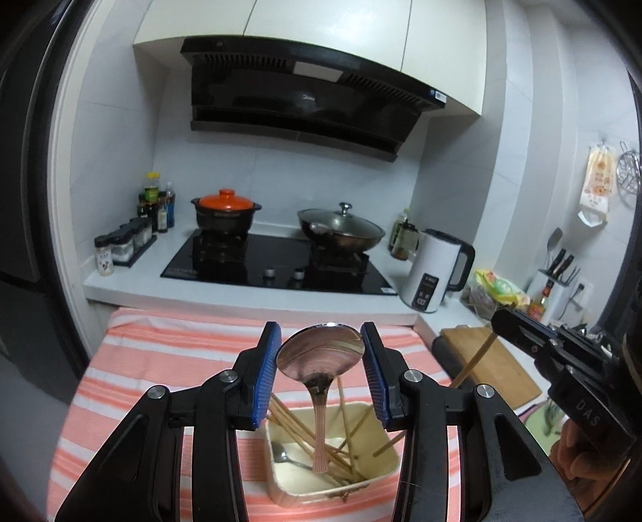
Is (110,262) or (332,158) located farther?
(332,158)

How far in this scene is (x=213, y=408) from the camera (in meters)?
0.059

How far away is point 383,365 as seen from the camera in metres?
0.080

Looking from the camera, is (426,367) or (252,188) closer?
(426,367)

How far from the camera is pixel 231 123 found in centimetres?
79.9

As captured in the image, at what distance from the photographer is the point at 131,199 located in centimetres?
72.1

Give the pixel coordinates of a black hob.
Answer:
[277, 265]

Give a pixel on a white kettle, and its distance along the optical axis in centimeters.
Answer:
[433, 277], 68.2 centimeters

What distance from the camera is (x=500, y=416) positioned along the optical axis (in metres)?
0.047

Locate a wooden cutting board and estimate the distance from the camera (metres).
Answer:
(498, 366), 0.487 metres

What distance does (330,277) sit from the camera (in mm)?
826

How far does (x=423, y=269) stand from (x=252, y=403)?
0.712m

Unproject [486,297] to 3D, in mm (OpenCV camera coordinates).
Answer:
(589, 113, 727)

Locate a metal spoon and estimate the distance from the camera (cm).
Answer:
[319,418], 10.3 cm

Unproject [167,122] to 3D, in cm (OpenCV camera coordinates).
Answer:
(-66.0, -62.6, 80.1)

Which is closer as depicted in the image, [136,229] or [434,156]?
[136,229]

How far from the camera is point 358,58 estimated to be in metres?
0.548

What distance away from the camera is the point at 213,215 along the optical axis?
0.713 metres

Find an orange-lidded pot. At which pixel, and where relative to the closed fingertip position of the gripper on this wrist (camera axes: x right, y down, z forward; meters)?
[225,211], offset (-0.288, -0.201, 0.582)

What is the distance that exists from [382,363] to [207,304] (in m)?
0.570

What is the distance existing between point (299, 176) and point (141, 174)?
0.691 m

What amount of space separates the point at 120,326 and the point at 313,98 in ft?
3.065

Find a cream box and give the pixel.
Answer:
(305,496)
